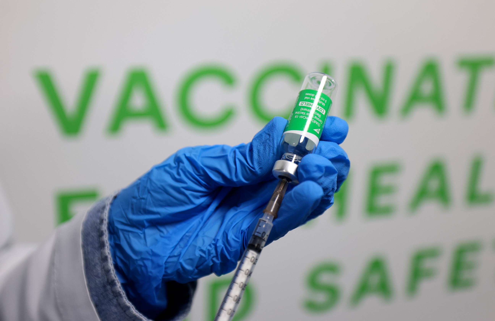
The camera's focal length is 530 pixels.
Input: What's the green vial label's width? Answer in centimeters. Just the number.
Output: 2.0
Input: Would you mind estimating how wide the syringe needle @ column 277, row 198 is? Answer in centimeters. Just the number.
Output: 0.5
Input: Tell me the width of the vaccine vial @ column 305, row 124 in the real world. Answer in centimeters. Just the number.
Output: 1.6
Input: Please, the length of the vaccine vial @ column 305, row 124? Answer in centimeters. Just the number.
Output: 4.9
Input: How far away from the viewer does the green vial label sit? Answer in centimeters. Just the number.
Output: 22.9
